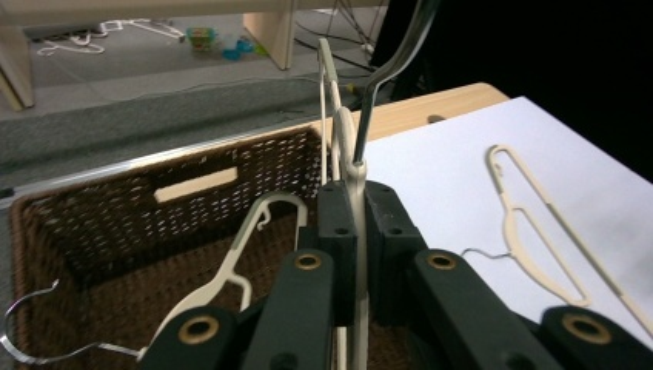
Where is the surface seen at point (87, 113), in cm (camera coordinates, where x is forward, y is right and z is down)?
(144.4, -104.6, -31.4)

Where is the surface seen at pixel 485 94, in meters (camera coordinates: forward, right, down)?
(0.771, 0.368, -0.210)

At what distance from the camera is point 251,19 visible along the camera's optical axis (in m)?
2.08

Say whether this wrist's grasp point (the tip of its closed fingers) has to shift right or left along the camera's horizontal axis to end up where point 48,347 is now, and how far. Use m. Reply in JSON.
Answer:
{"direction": "left", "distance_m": 0.189}

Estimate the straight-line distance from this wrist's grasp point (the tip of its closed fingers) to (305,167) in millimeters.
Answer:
285

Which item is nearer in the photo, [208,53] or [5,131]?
[5,131]

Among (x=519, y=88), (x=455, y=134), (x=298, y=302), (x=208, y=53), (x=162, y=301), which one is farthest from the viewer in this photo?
(x=208, y=53)

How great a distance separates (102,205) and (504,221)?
19.29 inches

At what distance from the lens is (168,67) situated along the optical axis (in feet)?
5.80

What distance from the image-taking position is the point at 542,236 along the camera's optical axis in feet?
1.55

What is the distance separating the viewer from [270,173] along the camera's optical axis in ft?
1.24

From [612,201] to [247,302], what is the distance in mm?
611

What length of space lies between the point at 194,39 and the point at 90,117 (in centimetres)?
75.6

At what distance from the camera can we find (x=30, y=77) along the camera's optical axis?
1.52 metres

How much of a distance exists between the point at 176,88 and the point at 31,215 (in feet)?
5.18

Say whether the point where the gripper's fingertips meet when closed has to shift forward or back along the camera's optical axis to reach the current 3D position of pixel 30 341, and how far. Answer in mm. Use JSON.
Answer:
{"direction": "forward", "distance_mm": 82}

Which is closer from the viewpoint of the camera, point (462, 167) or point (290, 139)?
point (290, 139)

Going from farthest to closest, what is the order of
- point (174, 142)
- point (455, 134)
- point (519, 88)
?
point (174, 142) → point (519, 88) → point (455, 134)

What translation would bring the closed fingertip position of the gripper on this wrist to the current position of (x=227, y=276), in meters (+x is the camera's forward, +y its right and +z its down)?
(0.180, -0.097, 0.073)

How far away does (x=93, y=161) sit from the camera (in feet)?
4.21

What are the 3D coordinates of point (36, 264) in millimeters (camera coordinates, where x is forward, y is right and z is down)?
(236, -207, 56)

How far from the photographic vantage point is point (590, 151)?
0.64m

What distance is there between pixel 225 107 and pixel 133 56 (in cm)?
65.4

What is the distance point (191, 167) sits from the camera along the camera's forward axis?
31.0 centimetres

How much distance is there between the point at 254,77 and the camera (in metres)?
1.83

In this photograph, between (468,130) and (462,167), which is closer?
(462,167)

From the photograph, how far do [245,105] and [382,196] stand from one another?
5.467ft
